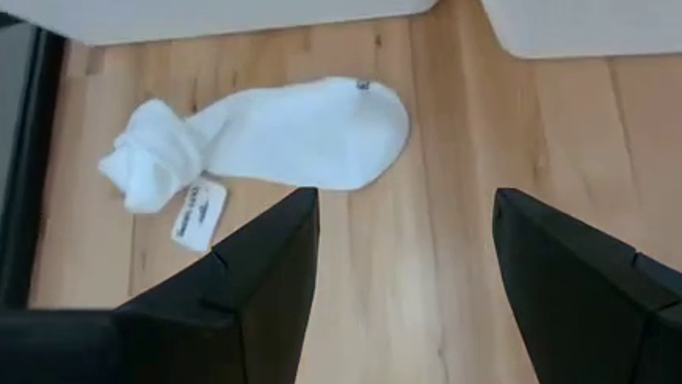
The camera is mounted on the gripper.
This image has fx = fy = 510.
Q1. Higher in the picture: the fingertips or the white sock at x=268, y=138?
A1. the white sock at x=268, y=138

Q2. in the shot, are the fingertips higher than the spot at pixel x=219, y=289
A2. yes

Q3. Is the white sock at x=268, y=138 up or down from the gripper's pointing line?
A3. down

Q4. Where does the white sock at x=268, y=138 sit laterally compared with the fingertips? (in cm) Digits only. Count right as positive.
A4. -7.9

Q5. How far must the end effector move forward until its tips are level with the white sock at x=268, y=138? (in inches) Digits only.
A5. 9.6

